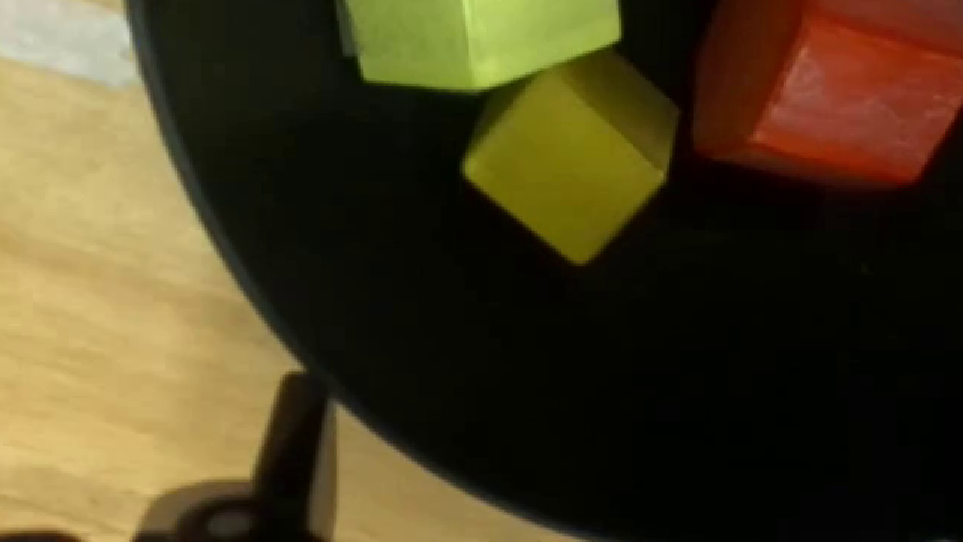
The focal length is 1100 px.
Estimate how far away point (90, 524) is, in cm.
23.2
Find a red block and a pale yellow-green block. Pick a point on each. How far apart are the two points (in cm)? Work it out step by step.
Red block: at (837, 68), depth ≈ 15.6 cm
Pale yellow-green block: at (450, 26), depth ≈ 15.3 cm
Difference in the image plane ≈ 5.5 cm
Depth difference = 15.6 − 15.3 = 0.3 cm
Straight-line distance = √(difference in the image plane² + depth difference²) = √(5.5² + 0.3²) = 5.5 cm
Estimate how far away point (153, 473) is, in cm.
22.7
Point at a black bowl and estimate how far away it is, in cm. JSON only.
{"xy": [744, 394], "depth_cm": 18.0}
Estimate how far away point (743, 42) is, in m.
0.17
